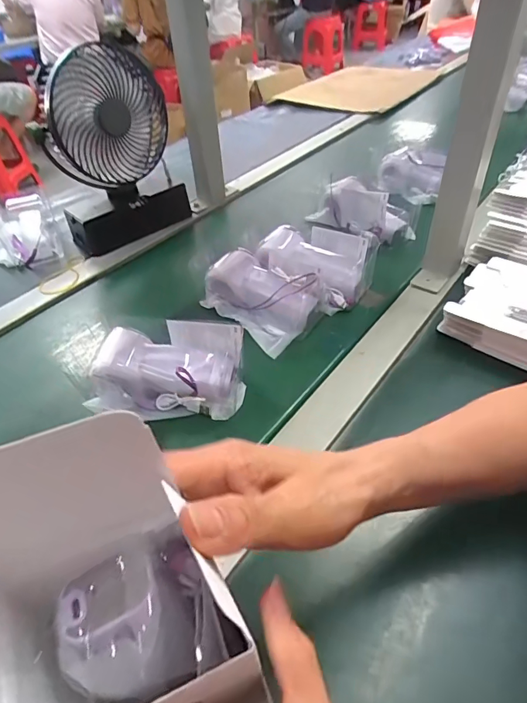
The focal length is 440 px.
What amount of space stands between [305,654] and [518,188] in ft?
2.15

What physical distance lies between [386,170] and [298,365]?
49.0 centimetres

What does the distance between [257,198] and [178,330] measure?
48.4cm

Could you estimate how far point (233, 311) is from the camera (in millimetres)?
581

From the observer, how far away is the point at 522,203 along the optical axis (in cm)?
54.7

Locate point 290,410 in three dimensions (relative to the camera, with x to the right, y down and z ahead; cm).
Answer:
(2.8, 6.3, 46.8)

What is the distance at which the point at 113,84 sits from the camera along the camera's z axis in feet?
2.18

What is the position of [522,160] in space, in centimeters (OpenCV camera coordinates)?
(49.6, -36.5, 83.8)

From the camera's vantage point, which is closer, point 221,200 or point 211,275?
point 211,275

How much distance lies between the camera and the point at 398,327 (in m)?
0.54

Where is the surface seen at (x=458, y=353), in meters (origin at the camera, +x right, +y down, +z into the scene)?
(0.228, 0.002, 0.513)

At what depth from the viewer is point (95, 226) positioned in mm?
697

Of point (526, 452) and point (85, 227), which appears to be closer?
point (526, 452)

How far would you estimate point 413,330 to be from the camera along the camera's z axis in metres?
0.54

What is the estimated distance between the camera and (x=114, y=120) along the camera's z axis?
642 mm

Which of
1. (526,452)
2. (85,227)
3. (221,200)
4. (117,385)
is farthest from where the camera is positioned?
(221,200)

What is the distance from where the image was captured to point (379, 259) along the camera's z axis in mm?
698

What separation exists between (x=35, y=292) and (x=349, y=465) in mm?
584

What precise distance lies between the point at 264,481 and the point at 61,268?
0.65 meters

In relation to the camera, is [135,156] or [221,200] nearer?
[135,156]

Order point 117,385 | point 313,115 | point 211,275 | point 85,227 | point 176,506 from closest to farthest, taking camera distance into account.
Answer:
point 176,506 < point 117,385 < point 211,275 < point 85,227 < point 313,115

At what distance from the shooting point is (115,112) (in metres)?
0.64

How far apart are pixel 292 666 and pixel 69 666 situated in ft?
0.29
